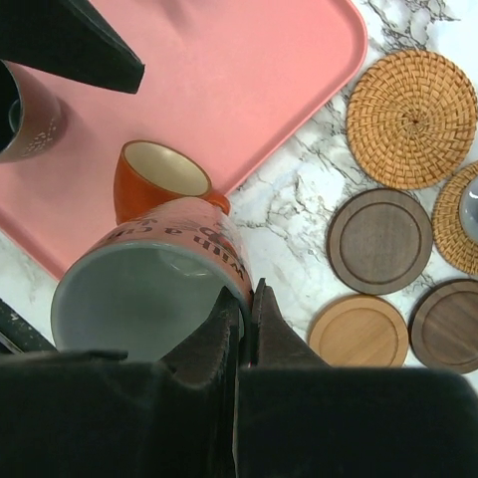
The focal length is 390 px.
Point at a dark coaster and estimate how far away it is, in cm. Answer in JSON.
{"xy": [379, 233], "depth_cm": 32.2}
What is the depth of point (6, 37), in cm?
9.7
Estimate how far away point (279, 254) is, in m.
0.326
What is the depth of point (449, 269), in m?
0.337
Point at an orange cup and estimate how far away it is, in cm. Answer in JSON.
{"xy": [156, 174], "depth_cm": 26.6}
